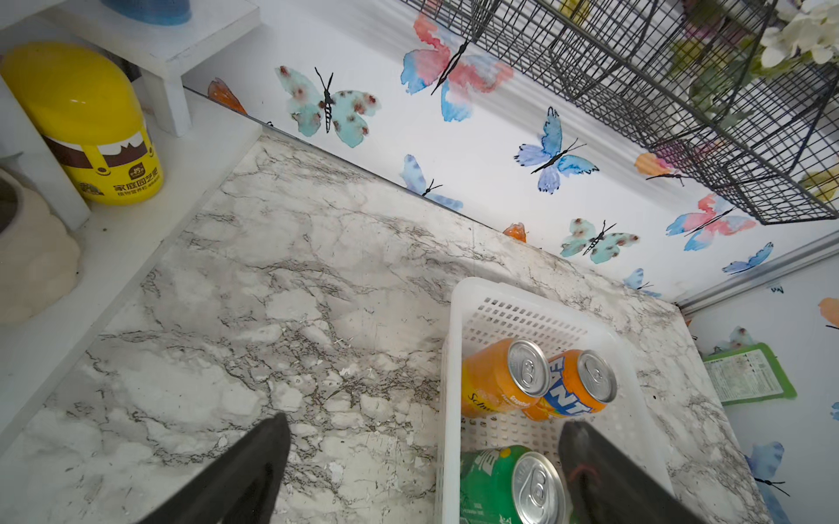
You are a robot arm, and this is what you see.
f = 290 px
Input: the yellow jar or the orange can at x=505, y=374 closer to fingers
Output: orange can
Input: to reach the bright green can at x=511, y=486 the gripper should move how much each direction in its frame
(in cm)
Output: 6.8 right; 15.6 down; 6.8 forward
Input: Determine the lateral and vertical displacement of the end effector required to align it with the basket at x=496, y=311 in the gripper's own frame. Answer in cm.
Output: 9.1 right; 12.3 down
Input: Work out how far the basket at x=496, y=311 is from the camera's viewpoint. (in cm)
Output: 36.5
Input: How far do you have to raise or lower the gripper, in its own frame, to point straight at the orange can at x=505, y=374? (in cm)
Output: 12.2 down
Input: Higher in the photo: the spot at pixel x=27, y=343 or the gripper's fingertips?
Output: the spot at pixel x=27, y=343
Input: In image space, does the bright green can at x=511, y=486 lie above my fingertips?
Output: no
